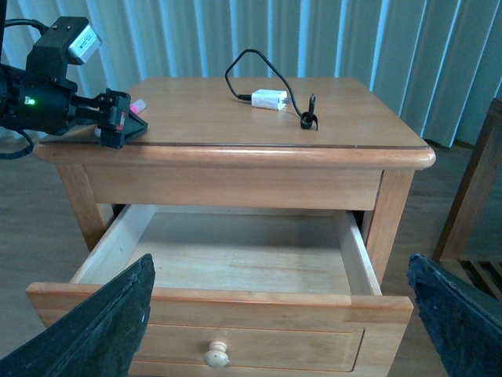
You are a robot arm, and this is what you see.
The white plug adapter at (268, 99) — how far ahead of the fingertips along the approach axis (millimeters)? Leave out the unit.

406

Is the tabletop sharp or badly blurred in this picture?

Fairly sharp

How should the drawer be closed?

Push its front panel in gently and evenly, keeping fingers clear of the edges.

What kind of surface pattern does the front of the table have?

It has a light brown wood grain.

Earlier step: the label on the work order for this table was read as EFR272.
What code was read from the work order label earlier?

EFR272

